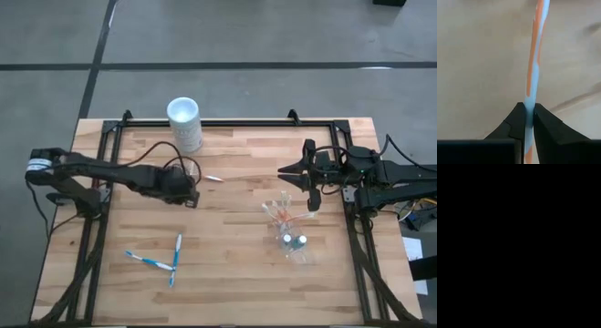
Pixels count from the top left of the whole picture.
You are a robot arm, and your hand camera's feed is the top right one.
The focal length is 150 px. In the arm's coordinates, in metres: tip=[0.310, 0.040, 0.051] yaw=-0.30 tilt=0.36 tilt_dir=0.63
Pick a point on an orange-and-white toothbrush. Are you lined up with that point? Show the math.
Orange-and-white toothbrush: pixel (534, 60)
Going straight down, the gripper lands at: (515, 99)
Gap right in the image ≈ 0.020 m
Gap up in the image ≈ 0.041 m
Image right, in the arm's axes = (cos(yaw), sin(yaw)) = (cos(-0.30), sin(-0.30)) = (0.955, -0.296)
Image up, in the arm's axes = (-sin(yaw), cos(yaw)) = (0.296, 0.955)
Move = gap right × image right + gap up × image up = 0.020 × (0.955, -0.296) + 0.041 × (0.296, 0.955) = (0.031, 0.033) m
New position = tip + move = (0.310, 0.040) + (0.031, 0.033) = (0.341, 0.073) m
Distance to move = √(0.031² + 0.033²) = 0.045 m
Lined up (within 0.02 m)? 0.045 ≥ 0.02, so no
